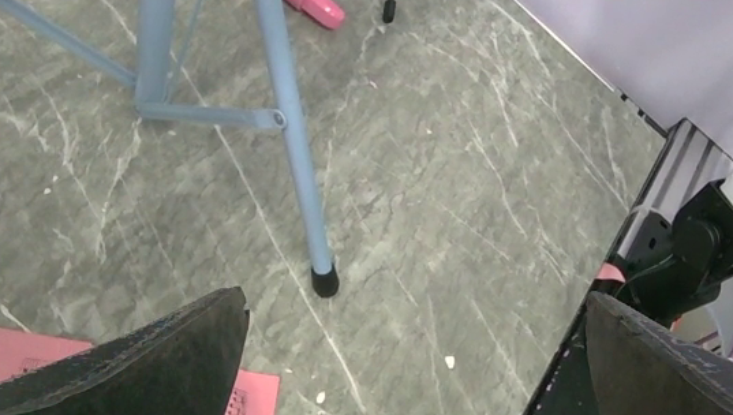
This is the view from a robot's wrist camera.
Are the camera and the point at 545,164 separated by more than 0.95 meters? no
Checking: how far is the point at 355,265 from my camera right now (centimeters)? 46.5 centimeters
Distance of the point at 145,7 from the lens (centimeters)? 35.6 centimeters
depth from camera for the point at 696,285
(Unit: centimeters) 46.2 centimeters
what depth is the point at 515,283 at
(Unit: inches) 20.0 inches
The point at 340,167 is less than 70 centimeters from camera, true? yes
